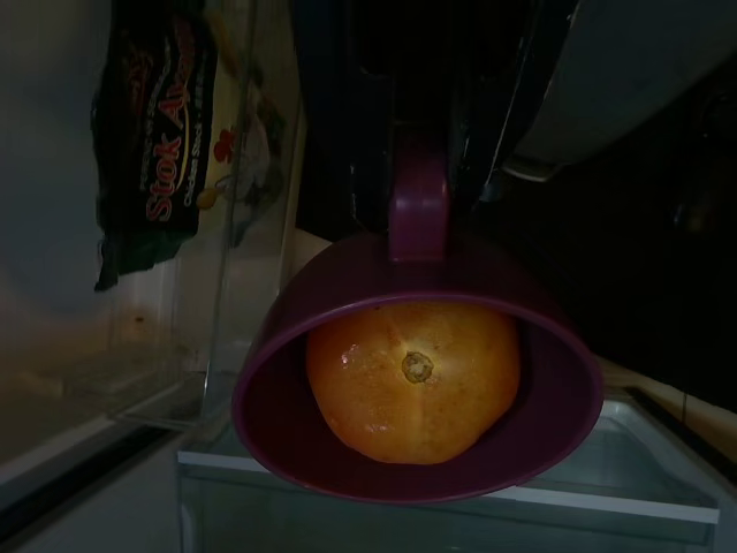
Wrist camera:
Q1. Which one is more distant from the lens: the point at (x=266, y=454) or the point at (x=394, y=244)? Reply in plain English.
A1. The point at (x=266, y=454) is the more distant one.

Q2. Determine whether the purple ceramic mug @ (x=416, y=386) is located at a distance greater than 250 mm from the camera. Return a boolean.
A2. false

Q3. Is the point at (x=435, y=258) less than 60 mm away from where the picture was taken? Return a boolean.
A3. false

